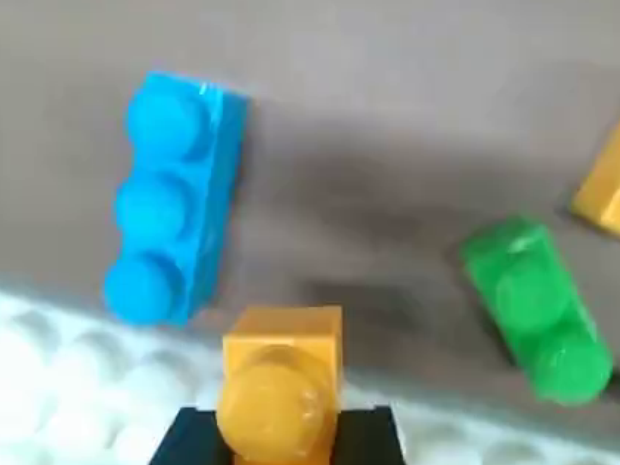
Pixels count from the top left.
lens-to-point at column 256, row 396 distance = 0.12 metres.
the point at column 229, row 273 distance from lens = 0.26 metres.
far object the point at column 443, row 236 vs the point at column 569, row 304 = The point at column 443, row 236.
